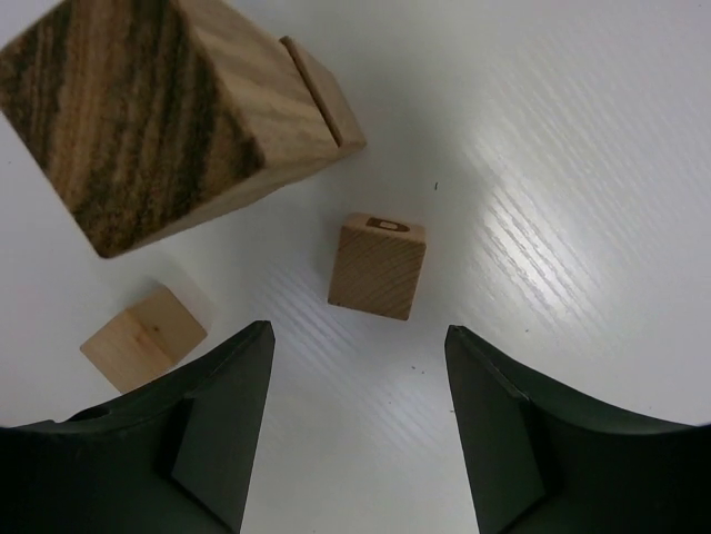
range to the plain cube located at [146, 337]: 7 inches.
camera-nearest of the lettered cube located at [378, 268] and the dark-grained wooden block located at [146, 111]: The dark-grained wooden block.
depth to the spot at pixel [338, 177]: 7 inches.
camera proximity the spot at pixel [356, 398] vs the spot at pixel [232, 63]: The spot at pixel [232, 63].
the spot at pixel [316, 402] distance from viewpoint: 8 inches.
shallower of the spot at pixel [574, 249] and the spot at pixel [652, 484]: The spot at pixel [652, 484].
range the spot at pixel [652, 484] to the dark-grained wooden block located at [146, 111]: 3 inches.
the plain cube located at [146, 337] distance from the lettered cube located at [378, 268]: 4 inches.
